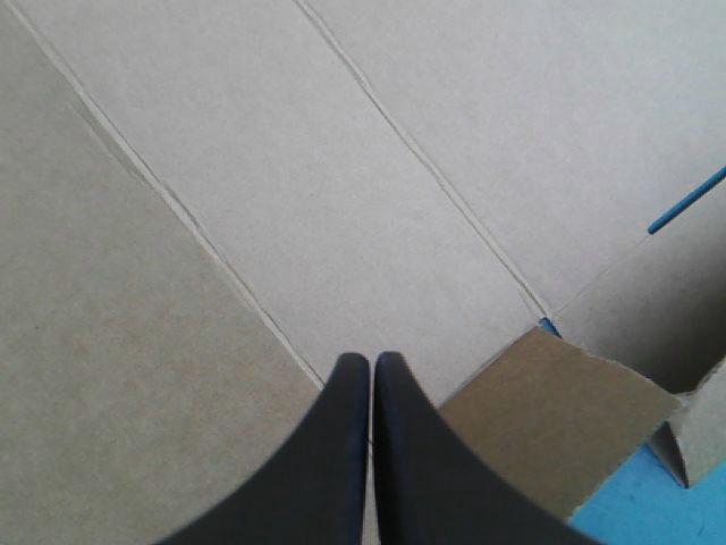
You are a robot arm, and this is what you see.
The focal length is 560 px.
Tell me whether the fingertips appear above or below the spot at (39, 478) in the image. above
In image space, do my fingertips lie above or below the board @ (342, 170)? below
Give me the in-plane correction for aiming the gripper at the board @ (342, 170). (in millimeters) left 11 mm, up 15 mm
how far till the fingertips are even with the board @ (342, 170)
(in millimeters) 147 mm
